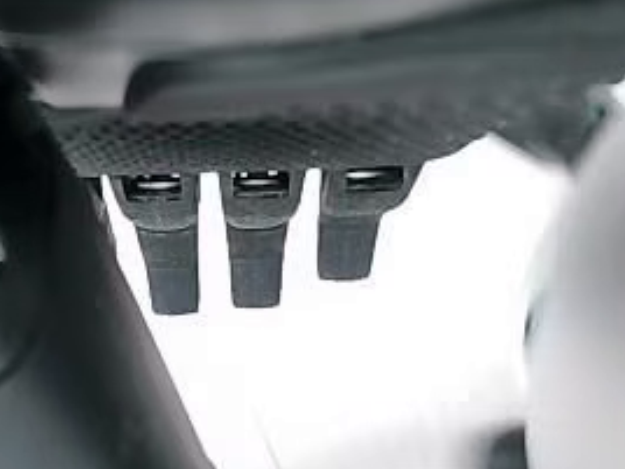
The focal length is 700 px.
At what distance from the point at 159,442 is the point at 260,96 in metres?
0.035

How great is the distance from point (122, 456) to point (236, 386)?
1.925 ft

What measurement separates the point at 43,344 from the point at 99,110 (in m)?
0.023

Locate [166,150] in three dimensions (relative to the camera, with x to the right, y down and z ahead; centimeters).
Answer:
(-1.7, -1.0, 8.5)

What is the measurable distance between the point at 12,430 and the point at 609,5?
0.183 ft

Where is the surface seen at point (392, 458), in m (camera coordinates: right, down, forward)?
(0.072, 0.194, 0.617)

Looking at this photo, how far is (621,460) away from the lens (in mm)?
125

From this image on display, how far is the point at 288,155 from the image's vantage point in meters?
0.091

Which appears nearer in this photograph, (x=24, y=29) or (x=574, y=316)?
(x=24, y=29)

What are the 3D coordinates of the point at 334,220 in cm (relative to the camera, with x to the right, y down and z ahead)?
(0.4, -0.2, 13.6)

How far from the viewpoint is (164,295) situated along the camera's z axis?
0.506 feet

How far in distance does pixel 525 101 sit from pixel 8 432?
0.176 feet

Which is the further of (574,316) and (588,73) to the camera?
(574,316)

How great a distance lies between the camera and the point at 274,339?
2.053 feet

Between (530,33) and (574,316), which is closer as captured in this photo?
(530,33)

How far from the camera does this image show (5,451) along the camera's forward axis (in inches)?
2.22

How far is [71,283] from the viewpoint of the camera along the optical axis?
6.1 cm

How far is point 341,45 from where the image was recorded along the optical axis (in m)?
0.059

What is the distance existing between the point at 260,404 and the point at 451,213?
0.228 meters

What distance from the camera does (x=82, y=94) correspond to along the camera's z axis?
0.207 feet

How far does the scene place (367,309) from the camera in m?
0.606
